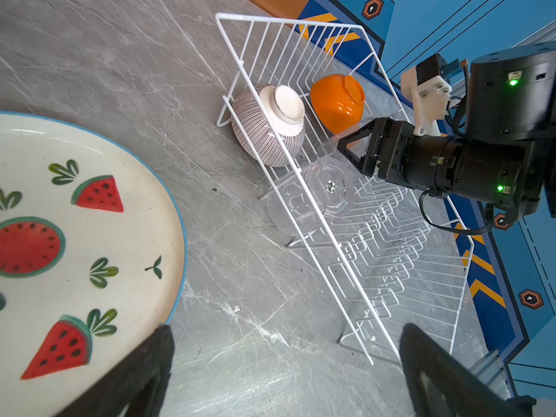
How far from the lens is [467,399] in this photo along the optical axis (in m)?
0.061

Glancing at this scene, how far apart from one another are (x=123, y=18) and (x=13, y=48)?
119 mm

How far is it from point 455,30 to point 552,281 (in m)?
0.642

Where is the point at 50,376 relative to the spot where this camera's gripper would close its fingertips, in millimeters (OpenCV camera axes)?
(-153, 54, 67)

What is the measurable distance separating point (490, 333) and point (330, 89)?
78.2cm

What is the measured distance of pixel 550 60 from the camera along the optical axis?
0.491 ft

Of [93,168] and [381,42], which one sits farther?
[381,42]

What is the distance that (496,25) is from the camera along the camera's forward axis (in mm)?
560

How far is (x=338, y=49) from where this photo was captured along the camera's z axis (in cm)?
58.5

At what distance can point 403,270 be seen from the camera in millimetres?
480

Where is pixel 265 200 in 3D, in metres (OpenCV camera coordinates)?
(-0.018, -0.011, 0.338)

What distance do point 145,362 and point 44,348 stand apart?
5.86 inches

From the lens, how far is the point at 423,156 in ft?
0.826

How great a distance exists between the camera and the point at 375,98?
0.640 metres

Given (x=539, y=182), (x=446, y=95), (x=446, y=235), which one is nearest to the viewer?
(x=539, y=182)

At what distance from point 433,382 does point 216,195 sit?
26.8cm

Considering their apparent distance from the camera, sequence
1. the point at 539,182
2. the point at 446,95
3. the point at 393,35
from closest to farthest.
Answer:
the point at 539,182
the point at 446,95
the point at 393,35

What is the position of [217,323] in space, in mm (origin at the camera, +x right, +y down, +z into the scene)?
(-65, 117, 260)

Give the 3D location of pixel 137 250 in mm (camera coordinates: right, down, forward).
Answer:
(-122, 34, 210)

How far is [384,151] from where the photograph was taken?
269 millimetres

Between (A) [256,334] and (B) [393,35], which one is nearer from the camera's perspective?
(A) [256,334]

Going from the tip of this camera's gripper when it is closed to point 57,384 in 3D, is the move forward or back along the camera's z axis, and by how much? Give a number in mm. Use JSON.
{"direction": "forward", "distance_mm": 68}

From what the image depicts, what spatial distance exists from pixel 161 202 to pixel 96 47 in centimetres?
19.4

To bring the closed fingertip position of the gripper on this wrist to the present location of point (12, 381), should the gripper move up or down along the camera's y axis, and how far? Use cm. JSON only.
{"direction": "down", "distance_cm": 5.1}

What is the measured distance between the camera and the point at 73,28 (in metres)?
0.262

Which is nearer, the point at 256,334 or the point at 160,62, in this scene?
the point at 256,334

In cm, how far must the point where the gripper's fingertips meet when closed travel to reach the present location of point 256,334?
20.8
